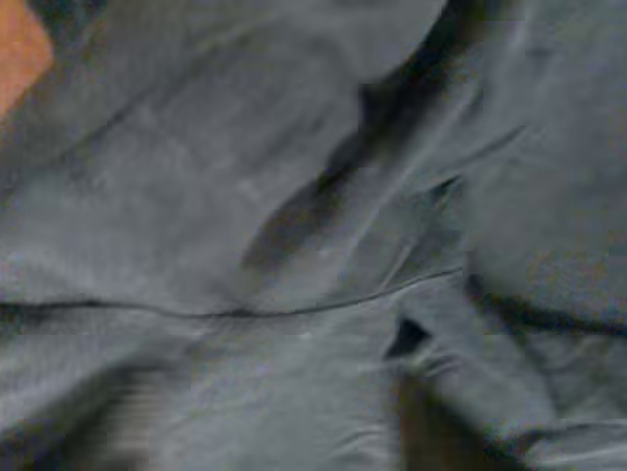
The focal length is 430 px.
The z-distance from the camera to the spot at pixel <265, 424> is 203 mm.
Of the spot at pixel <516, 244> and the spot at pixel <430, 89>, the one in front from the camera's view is the spot at pixel <430, 89>.
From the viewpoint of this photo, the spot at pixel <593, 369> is 258 mm away.
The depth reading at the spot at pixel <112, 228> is 158 mm.
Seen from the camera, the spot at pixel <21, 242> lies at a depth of 149 mm.
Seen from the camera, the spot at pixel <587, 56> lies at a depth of 195 mm.
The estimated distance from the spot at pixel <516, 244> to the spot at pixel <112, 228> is 185 mm.
